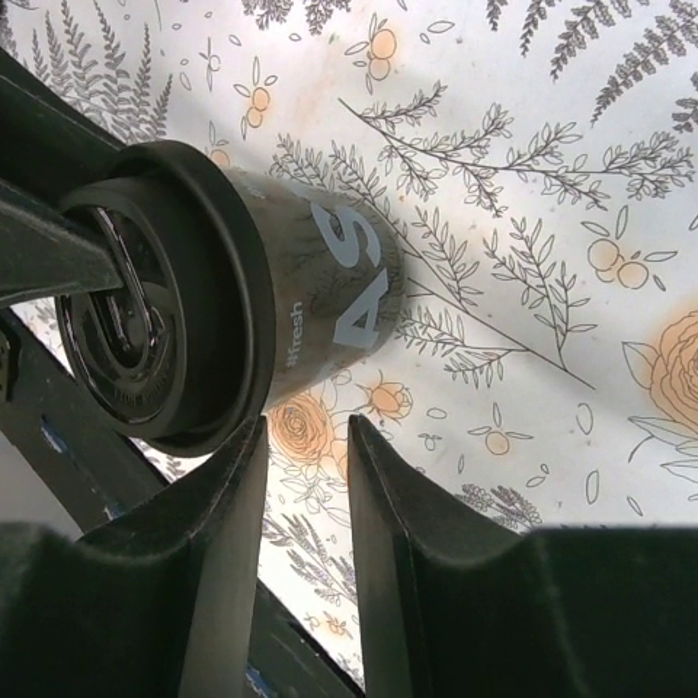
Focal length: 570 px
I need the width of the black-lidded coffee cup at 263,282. 10.6 centimeters
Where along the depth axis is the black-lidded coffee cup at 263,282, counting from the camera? 13.8 centimeters
